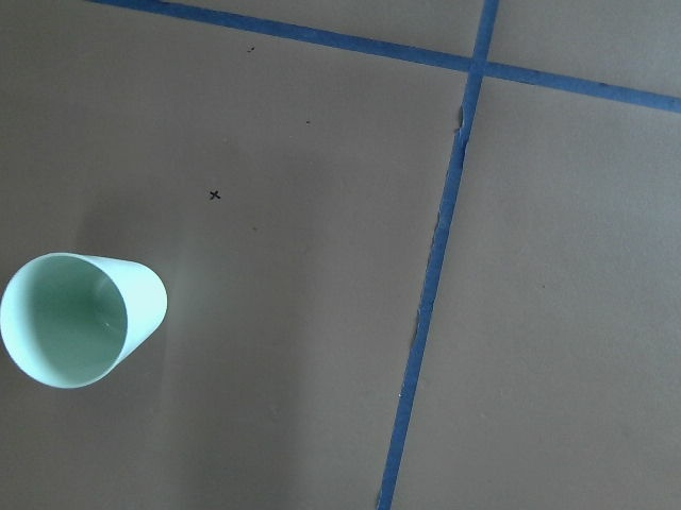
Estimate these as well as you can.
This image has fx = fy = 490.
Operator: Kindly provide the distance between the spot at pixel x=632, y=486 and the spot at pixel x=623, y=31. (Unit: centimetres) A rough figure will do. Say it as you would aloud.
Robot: Thirty-two centimetres.
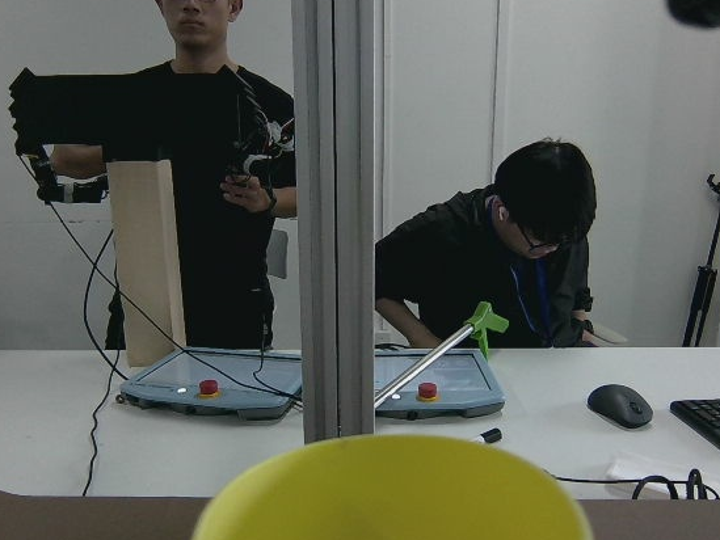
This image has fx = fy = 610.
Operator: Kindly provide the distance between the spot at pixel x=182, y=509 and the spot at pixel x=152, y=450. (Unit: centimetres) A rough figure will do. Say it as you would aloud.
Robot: Thirty-four centimetres.
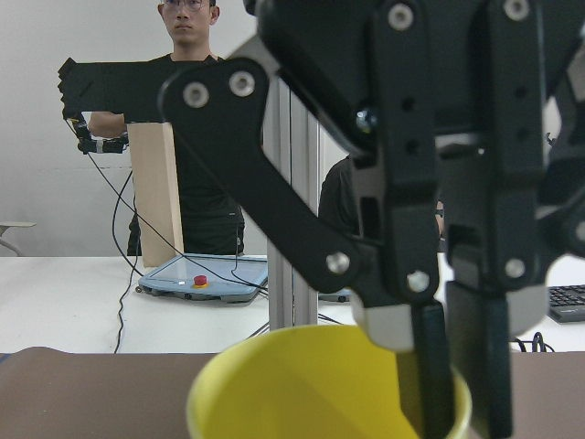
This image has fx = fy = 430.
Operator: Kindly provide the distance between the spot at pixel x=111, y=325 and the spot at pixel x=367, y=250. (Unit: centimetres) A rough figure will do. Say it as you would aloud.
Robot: Eighty-nine centimetres.
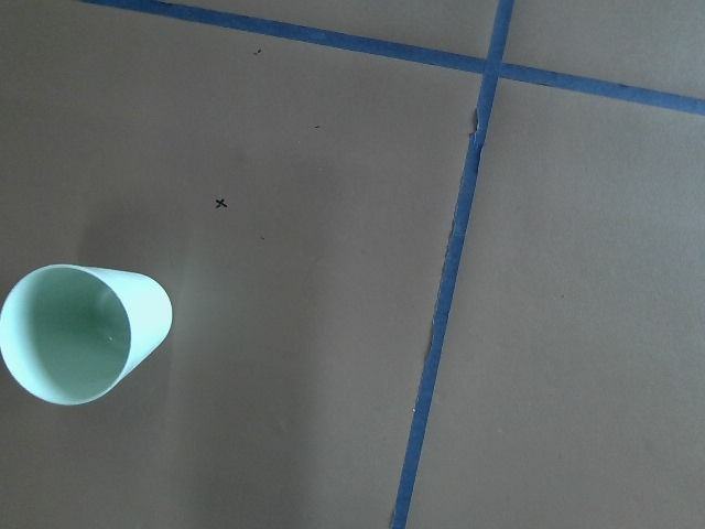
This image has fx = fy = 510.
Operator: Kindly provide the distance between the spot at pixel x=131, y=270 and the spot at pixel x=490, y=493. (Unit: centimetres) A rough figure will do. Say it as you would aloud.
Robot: Thirty centimetres.
